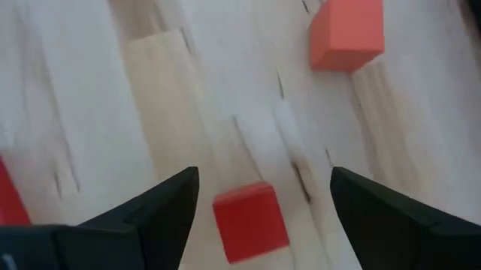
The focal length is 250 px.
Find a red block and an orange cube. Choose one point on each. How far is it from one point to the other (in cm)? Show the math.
Red block: pixel (251, 226), depth ≈ 11.7 cm
Orange cube: pixel (348, 22), depth ≈ 12.5 cm
Difference across the image ≈ 11.4 cm
Depth difference = 12.5 − 11.7 = 0.8 cm
Distance = √(difference across the image² + depth difference²) = √(11.4² + 0.8²) = 11.4 cm
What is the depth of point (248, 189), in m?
0.130
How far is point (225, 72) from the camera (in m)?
0.149
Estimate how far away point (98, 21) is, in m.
0.148
